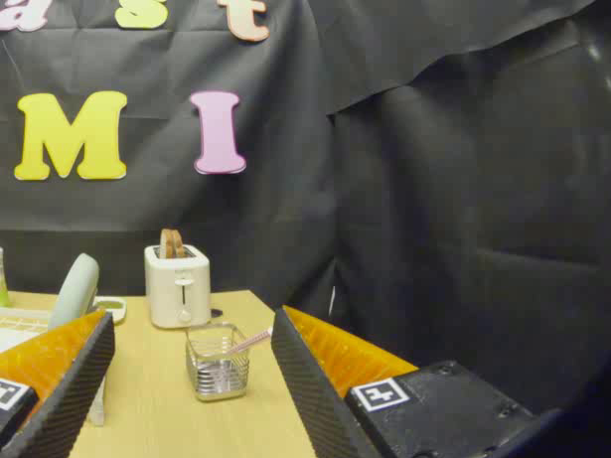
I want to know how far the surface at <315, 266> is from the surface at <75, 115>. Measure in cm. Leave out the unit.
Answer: 91.8
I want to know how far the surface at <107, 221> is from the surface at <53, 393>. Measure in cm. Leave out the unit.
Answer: 81.7
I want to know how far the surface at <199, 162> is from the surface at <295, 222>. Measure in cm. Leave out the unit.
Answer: 36.9
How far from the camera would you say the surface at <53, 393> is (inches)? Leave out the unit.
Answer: 2.3
